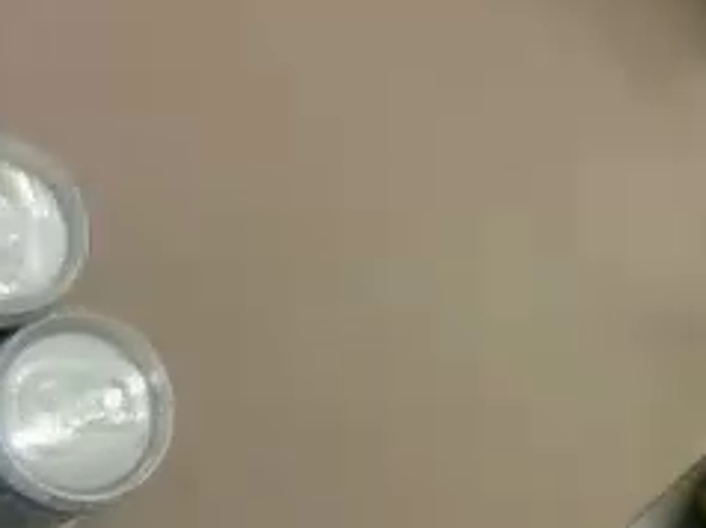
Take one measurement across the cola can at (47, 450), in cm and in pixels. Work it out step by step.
True size: about 5.1 cm
Edge pixels: (2, 346), (76, 517)
Size in the image = sqrt((76 - 2)^2 + (517 - 346)^2) = 186 px
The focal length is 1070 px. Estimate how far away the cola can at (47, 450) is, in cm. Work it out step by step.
Distance from the camera = focal length * true size / size in the image = 1070 * 5.1 / 186 = 29.3 cm
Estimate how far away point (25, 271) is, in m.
0.293
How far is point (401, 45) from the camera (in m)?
0.599
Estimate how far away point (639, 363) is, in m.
0.628
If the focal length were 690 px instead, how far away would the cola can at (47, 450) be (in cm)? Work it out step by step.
Distance from the camera = focal length * true size / size in the image = 690 * 5.1 / 186 = 18.9 cm
